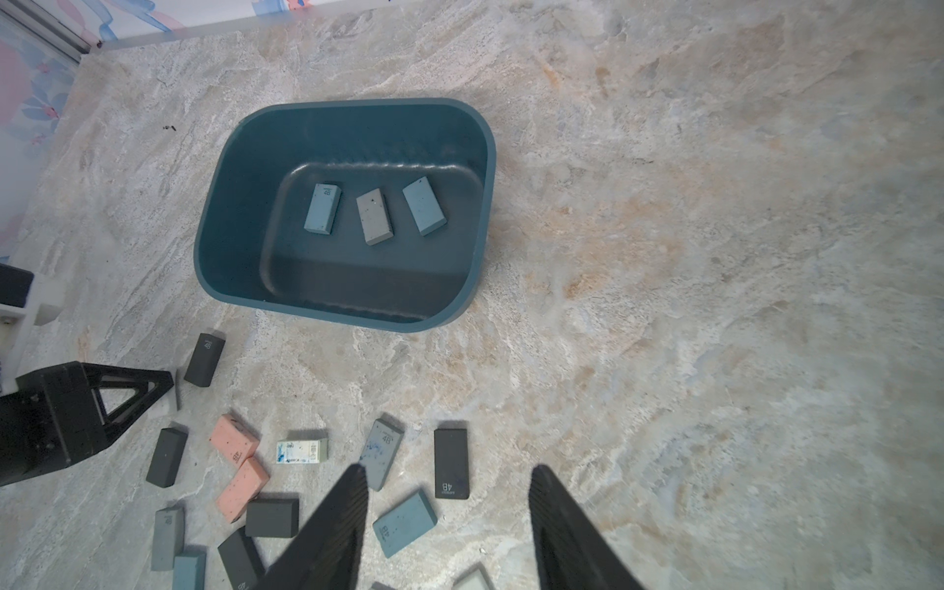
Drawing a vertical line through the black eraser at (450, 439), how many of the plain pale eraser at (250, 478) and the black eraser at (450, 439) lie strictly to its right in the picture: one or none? none
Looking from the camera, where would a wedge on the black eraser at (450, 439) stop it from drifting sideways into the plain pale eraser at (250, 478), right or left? left
